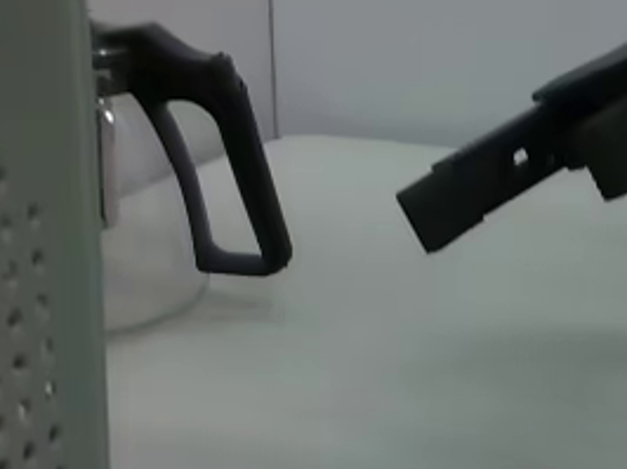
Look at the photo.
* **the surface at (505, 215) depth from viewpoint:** 77 cm.
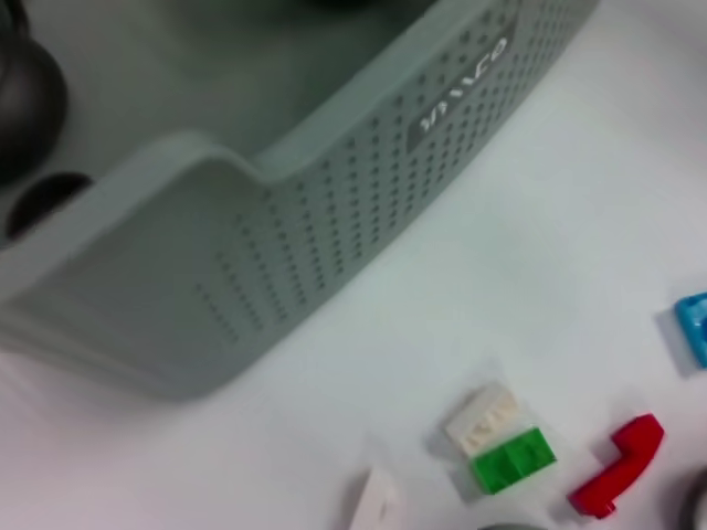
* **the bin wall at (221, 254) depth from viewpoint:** 19 cm.
